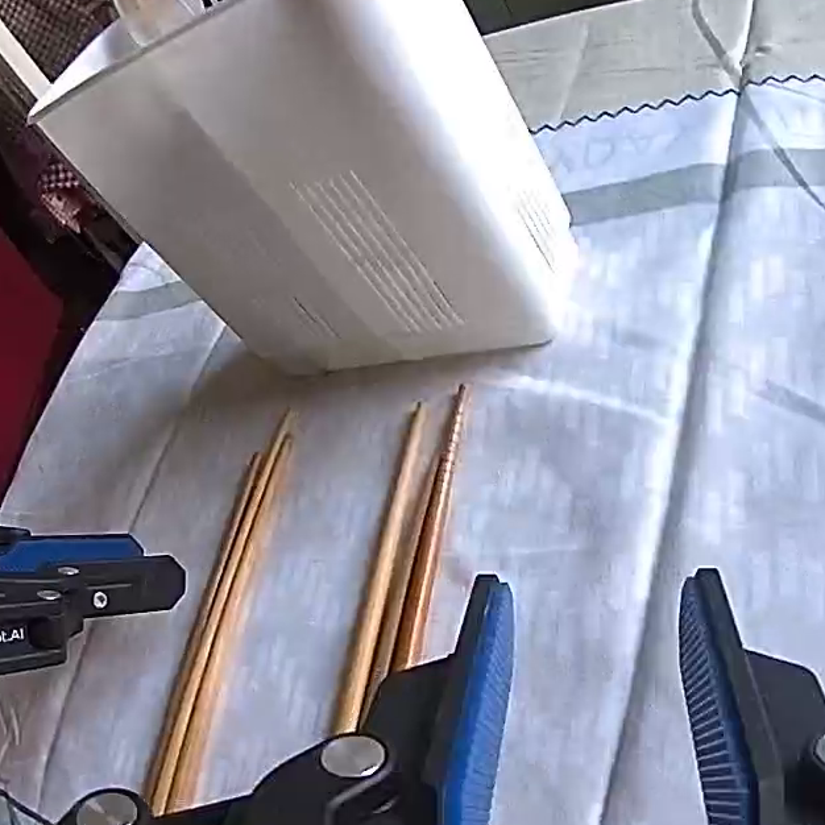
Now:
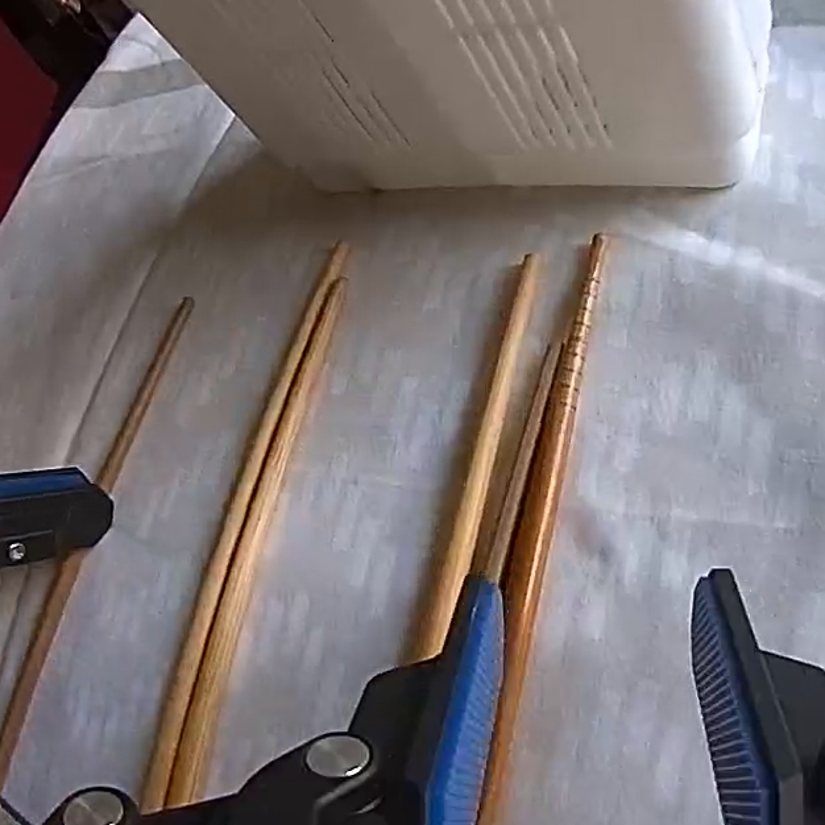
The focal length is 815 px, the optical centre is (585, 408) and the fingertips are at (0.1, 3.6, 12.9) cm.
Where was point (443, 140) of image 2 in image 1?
[361, 333]
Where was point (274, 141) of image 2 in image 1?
[256, 343]
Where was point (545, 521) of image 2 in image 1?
[429, 569]
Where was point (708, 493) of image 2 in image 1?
[531, 536]
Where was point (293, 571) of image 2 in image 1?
[273, 624]
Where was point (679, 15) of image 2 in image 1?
[479, 245]
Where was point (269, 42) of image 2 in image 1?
[243, 274]
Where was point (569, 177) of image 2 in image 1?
[446, 349]
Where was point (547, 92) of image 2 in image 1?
[418, 298]
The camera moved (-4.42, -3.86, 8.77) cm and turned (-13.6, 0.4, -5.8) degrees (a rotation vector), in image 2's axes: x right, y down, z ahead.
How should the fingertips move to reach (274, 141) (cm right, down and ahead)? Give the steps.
In image 1: (256, 343)
Lens distortion: too large to triangulate
Depth: about 20.9 cm
Right of the camera: about -8.7 cm
Down from the camera: about -7.5 cm
Offset = (right, down, depth) - fingertips = (-8.7, -7.5, 20.9) - (0.1, 3.6, 12.9) = (-8.8, -11.1, 8.0) cm
Would the fingertips close on that exact spot? no
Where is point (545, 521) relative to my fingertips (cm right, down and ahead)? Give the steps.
In image 1: (429, 569)
Lens distortion: small
Without the rotation = (429, 569) rotated by (13.6, -0.4, 5.8) degrees = (420, 357)
Parallax in y = 357 - 521 = -164 px
Pixels from centre = 357 - 408 = -51 px
Depth = (focal length * move down - pixels from centre * move ahead) / parallax = (815 * (-3.86) - (-51) * 8.77) / (-164) = (-3145.9 - (-447.27)) / (-164) = -2698.63 / (-164) = 16.5 cm
Right of the camera = (x - centre x) * depth / focal length = (545 - 585) * 16.5 / 815 = -0.8 cm
Down from the camera = (y - centre y) * depth / focal length = (521 - 408) * 16.5 / 815 = 2.3 cm
Offset = (right, down, depth) - fingertips = (-0.8, 2.3, 16.5) - (0.1, 3.6, 12.9) = (-0.9, -1.3, 3.6) cm
Would the fingertips close on that exact spot? no
